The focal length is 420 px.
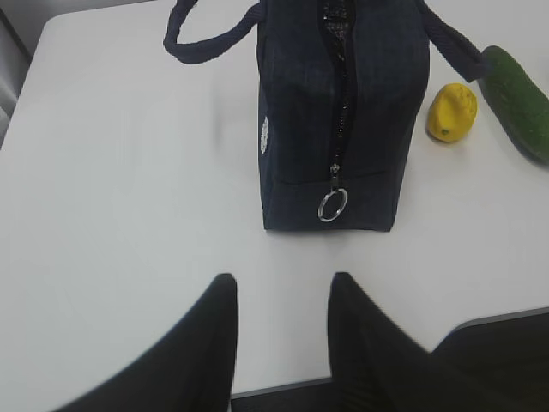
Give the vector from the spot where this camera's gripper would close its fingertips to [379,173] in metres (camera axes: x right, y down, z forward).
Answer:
(0.080, -0.050, 0.214)

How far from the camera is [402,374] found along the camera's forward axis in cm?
7.1

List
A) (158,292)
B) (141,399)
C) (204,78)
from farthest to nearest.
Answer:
(204,78) → (158,292) → (141,399)

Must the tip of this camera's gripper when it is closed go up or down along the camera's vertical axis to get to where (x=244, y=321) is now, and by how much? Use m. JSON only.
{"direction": "down", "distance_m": 0.076}

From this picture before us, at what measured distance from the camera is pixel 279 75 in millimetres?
274

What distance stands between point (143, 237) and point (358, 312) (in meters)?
0.362

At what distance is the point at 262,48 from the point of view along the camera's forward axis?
0.283 meters

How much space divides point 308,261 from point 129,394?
1.098 feet

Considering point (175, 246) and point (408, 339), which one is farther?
point (175, 246)

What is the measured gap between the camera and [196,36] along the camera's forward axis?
2.036 feet

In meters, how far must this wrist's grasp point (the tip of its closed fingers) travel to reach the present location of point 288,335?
0.250

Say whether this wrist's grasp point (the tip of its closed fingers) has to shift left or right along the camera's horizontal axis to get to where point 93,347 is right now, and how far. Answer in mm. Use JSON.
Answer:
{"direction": "left", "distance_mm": 156}

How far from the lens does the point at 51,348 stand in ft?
1.190

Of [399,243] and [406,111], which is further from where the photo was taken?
[399,243]

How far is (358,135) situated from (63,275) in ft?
1.000

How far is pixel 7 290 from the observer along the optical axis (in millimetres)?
399

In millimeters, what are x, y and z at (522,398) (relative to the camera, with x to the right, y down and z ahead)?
(185, 154, 316)

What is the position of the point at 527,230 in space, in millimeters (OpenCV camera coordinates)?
(235, 36, 396)

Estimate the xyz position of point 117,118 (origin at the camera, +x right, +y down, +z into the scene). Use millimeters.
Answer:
(-196, -91, 528)

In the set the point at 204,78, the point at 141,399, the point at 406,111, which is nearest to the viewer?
the point at 141,399

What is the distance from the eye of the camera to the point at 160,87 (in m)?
0.556

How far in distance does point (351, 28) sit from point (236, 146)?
225mm

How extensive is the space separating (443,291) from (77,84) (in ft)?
1.687

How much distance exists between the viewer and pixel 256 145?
1.592 feet

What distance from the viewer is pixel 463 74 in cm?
32.8

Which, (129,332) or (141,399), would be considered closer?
(141,399)

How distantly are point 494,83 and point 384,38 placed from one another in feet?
0.869
